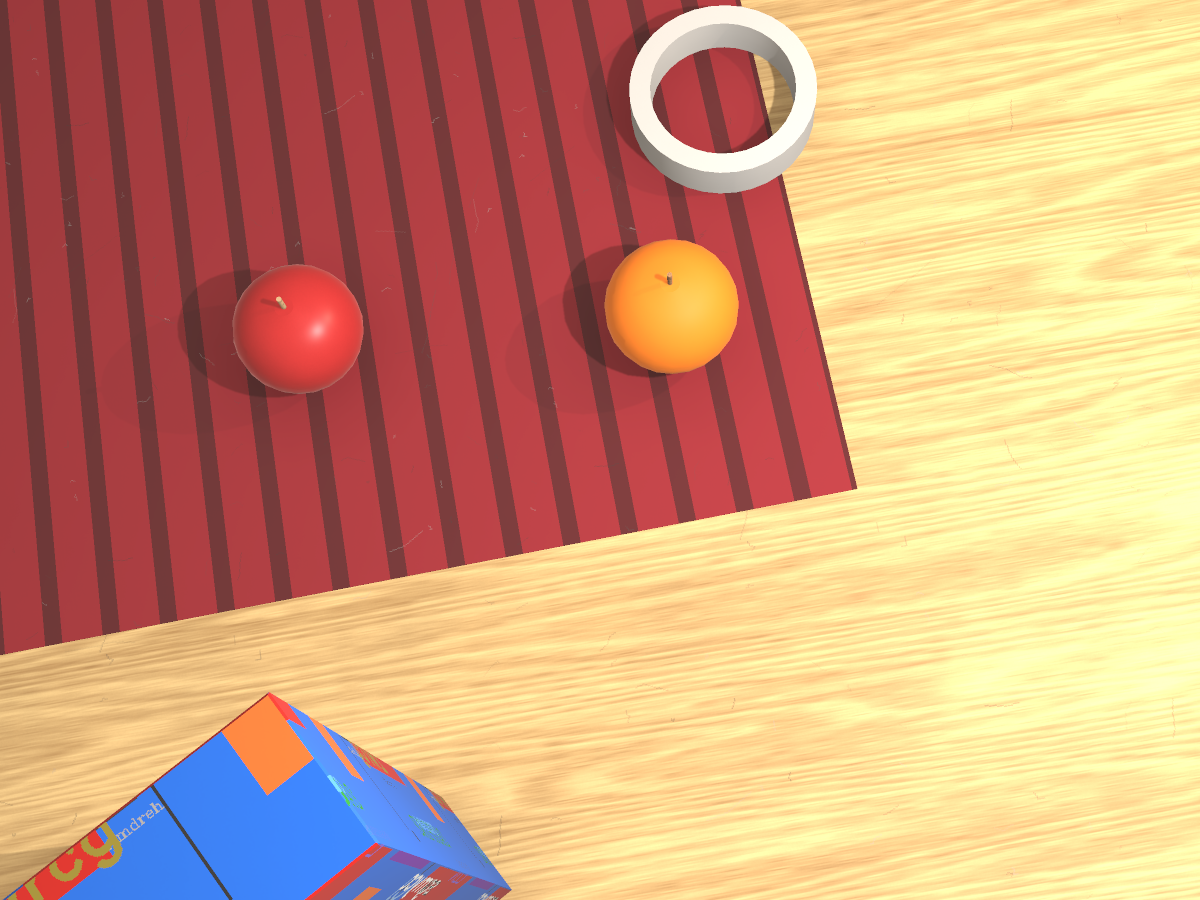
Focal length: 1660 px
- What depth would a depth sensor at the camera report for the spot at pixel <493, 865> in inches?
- Estimated at 30.8in.
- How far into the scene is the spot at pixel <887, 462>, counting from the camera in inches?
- Somewhere near 32.6in.
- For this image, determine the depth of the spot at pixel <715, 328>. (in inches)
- Somewhere near 31.6in.
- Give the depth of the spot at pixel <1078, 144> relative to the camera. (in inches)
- Looks like 34.3in.
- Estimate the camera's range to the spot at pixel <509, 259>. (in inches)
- Somewhere near 34.4in.
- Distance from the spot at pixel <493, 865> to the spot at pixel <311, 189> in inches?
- ~14.5in
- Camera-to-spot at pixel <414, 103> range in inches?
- 35.6in, roughly.
